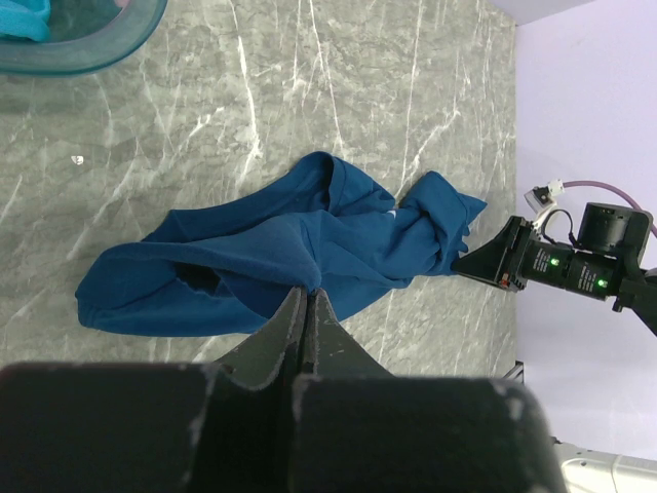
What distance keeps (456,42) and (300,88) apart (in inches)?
13.70

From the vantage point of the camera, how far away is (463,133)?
2.114 ft

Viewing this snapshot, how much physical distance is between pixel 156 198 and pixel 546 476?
0.317m

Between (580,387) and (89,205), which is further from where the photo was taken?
(580,387)

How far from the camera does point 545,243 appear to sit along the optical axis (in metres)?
0.547

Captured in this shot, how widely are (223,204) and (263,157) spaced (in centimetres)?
6.5

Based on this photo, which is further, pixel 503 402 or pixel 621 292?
pixel 621 292

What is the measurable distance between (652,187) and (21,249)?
2.888 feet

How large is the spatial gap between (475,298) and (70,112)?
646 mm

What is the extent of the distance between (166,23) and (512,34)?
70.6cm

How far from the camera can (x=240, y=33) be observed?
34.8cm

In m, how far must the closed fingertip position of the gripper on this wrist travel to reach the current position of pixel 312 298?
0.017

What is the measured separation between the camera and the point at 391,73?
0.502 m

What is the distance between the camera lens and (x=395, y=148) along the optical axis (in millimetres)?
516

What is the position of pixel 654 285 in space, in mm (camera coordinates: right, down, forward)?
(380, 42, 461)

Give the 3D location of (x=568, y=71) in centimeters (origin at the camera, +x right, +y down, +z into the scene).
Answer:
(45.5, -33.5, 75.0)

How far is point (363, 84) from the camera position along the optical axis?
1.531 feet

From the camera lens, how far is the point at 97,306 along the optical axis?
271 millimetres

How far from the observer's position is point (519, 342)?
89.0 cm

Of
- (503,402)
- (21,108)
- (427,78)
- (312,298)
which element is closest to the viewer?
(503,402)

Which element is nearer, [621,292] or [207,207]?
[207,207]

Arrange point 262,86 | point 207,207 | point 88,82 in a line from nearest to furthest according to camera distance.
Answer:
point 88,82
point 207,207
point 262,86

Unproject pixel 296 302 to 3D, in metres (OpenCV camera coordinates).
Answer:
(-0.010, 0.017, 0.125)

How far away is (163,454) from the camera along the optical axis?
0.030 metres

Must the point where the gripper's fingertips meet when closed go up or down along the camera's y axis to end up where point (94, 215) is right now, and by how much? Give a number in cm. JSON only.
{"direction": "up", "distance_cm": 4.1}

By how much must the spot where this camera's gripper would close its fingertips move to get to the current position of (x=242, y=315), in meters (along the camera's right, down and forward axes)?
(-0.064, 0.038, 0.184)

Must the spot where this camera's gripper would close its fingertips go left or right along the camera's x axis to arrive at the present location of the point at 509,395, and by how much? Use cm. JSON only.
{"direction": "right", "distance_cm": 2.1}
